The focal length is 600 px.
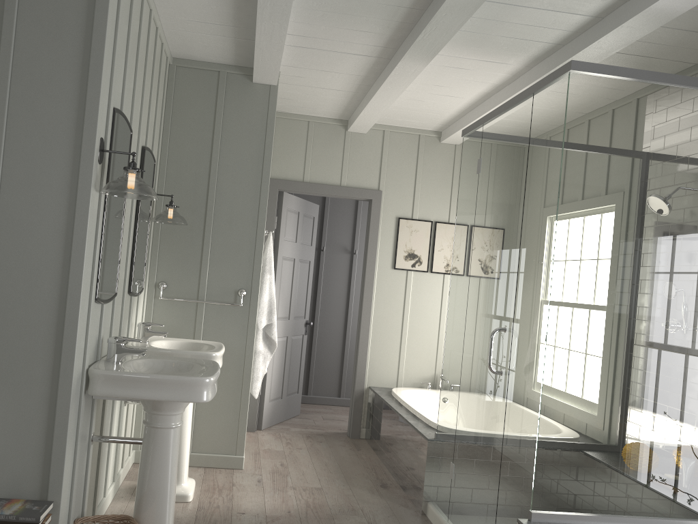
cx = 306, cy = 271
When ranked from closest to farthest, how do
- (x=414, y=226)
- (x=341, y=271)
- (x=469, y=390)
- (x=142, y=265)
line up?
1. (x=469, y=390)
2. (x=142, y=265)
3. (x=414, y=226)
4. (x=341, y=271)

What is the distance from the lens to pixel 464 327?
11.1 feet

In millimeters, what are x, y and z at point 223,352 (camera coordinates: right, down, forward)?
(-491, 474, 3533)

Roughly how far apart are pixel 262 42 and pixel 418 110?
1777 millimetres

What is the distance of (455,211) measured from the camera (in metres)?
5.42

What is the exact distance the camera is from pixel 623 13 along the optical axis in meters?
2.82

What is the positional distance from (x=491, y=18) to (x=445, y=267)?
8.67 ft

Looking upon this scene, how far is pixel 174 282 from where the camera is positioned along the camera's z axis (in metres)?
4.14

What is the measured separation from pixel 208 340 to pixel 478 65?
8.25 feet

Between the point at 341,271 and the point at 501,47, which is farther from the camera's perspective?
the point at 341,271

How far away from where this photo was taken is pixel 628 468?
8.27 feet

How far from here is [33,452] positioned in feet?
7.71

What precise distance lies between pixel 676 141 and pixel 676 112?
0.12m

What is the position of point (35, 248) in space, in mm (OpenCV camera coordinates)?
(-1061, -91, 2352)

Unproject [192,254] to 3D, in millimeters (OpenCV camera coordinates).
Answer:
(-789, -115, 4158)

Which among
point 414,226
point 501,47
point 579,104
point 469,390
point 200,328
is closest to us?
point 579,104

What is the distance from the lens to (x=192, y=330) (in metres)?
4.16

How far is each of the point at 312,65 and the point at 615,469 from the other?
2.94 metres

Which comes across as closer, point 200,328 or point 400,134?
point 200,328

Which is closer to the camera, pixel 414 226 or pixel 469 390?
pixel 469 390

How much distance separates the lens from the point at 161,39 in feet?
12.1

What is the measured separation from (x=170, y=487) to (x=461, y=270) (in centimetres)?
197

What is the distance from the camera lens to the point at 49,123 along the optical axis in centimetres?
236
